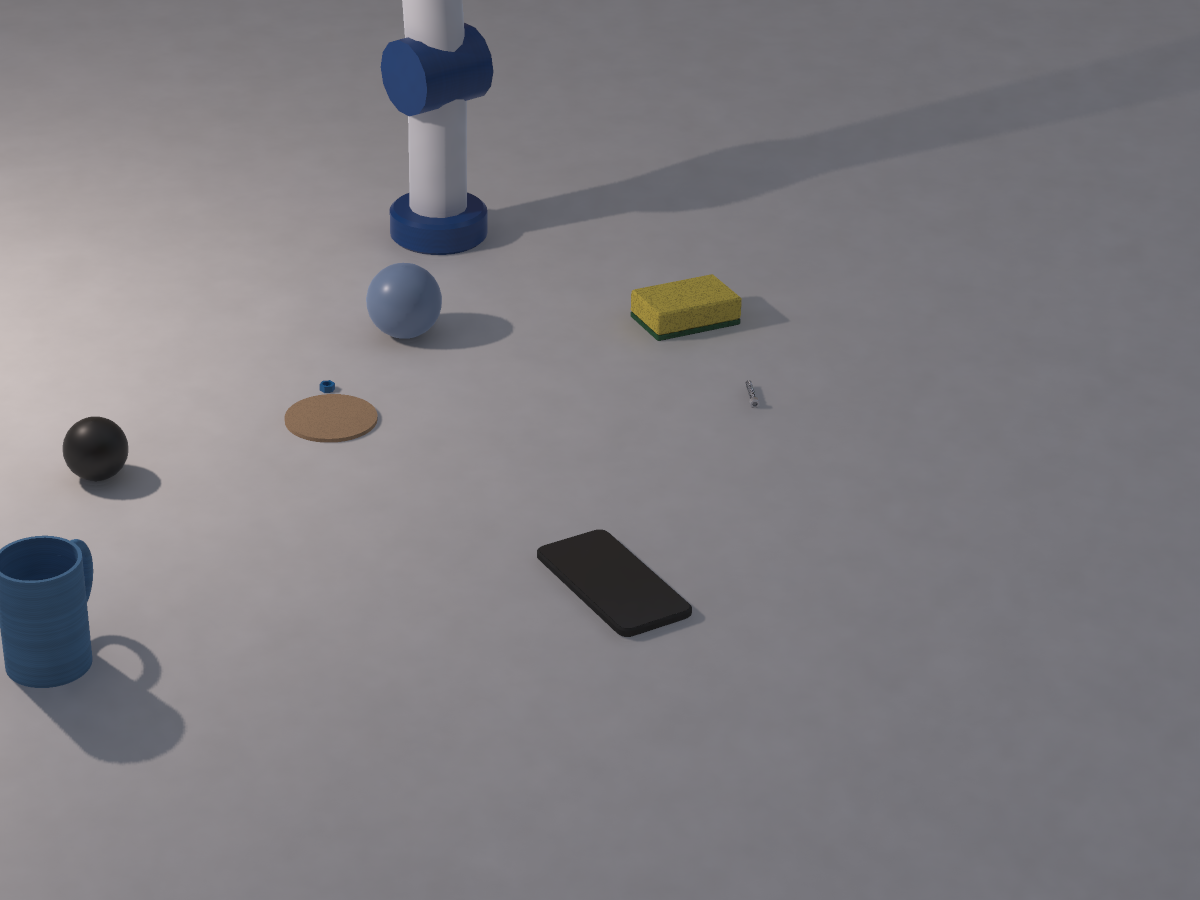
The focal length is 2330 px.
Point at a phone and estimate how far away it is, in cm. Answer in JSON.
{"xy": [614, 583], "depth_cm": 191.6}
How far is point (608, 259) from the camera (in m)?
2.475
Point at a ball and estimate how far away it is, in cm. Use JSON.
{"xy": [404, 300], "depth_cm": 225.7}
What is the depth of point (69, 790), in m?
1.677
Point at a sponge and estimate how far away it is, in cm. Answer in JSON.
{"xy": [685, 307], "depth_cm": 231.2}
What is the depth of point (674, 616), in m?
1.878
